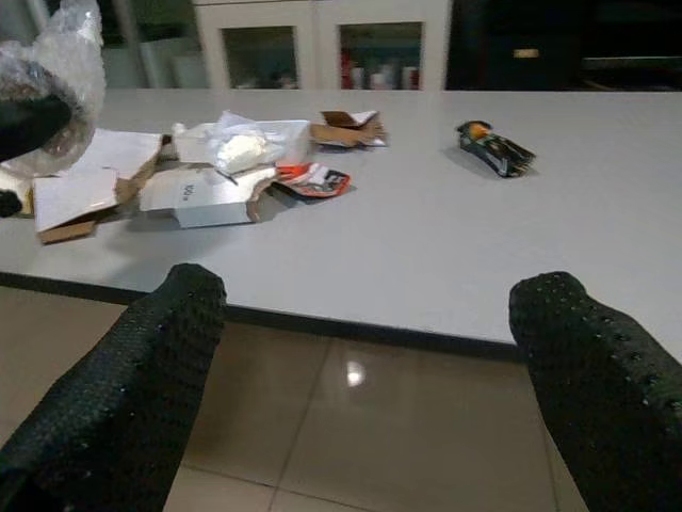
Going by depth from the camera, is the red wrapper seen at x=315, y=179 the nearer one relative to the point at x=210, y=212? no
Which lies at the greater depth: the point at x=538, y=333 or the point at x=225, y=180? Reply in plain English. The point at x=225, y=180 is further.
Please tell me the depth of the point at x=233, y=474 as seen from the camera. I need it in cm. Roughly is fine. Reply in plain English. Close to 90 cm.
